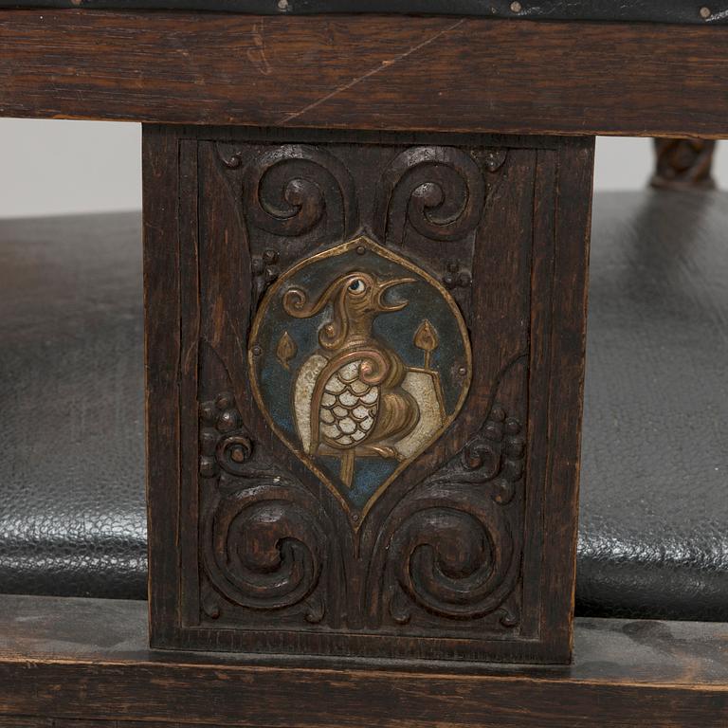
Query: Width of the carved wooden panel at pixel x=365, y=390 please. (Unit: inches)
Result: 7.0
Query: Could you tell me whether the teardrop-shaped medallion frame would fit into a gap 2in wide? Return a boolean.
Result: false
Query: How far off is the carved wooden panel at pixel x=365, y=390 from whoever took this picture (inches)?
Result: 33.1
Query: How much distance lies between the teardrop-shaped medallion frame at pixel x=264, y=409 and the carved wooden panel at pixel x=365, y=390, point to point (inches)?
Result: 1.7
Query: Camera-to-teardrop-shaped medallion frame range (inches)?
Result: 33.4
